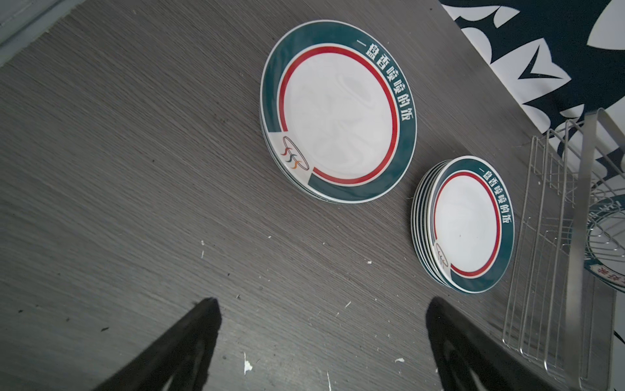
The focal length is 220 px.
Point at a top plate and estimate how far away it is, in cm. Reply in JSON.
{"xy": [337, 109], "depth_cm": 27.0}
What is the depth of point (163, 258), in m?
0.215
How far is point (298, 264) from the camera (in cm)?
26.4
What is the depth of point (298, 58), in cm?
24.7
